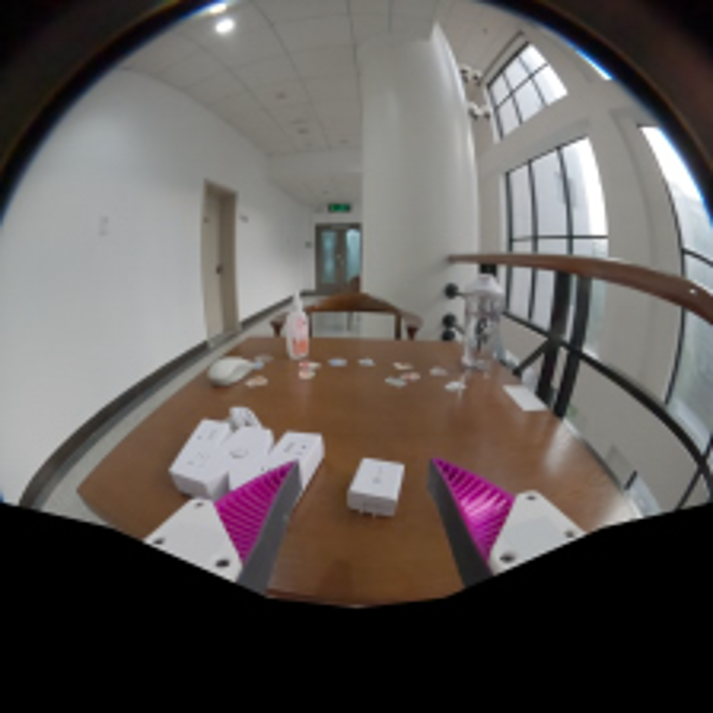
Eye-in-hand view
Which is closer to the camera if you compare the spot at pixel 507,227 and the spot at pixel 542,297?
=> The spot at pixel 542,297.
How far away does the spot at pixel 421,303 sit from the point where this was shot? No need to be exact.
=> 1.6 m.
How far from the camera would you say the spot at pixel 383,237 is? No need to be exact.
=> 1.7 m.
